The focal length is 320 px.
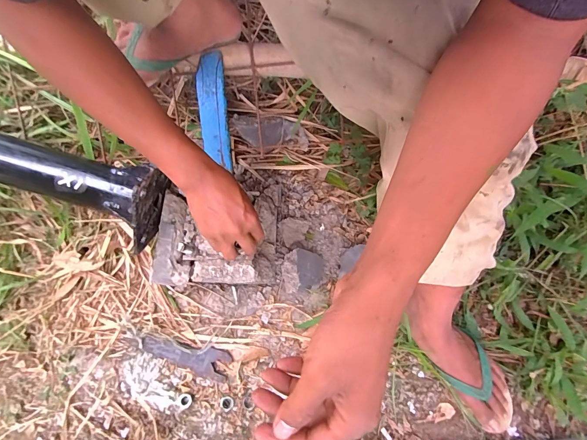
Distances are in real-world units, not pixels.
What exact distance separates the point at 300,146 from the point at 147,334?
0.499 m

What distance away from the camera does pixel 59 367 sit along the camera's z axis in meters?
0.596

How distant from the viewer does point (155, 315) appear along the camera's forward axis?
2.079 feet

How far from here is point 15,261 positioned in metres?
0.653

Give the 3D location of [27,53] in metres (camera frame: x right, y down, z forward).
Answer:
(-0.257, -0.161, 0.306)

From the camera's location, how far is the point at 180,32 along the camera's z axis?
49.4cm

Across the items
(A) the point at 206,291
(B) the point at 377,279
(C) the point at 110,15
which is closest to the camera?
(B) the point at 377,279

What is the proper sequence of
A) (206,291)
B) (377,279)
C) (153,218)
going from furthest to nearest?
(206,291)
(153,218)
(377,279)

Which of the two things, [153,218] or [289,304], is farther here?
[289,304]

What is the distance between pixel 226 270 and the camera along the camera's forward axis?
0.562 m

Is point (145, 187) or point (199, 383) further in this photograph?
point (199, 383)

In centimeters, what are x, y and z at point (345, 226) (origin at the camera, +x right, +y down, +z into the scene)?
(11.5, 1.4, 70.1)

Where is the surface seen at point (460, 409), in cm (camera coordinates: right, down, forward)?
(31.0, 35.2, 58.7)

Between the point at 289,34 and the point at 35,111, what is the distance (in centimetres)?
54.4

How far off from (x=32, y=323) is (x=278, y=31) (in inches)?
27.61

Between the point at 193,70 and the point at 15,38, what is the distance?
1.056 ft

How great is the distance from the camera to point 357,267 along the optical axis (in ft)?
0.807

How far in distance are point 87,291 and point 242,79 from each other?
0.541 m

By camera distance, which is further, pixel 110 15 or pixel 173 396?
pixel 173 396

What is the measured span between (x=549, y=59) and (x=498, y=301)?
1.858 ft

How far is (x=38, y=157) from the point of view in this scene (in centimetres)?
54.7

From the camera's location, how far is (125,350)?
0.624 metres

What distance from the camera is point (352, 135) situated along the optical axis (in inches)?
26.18
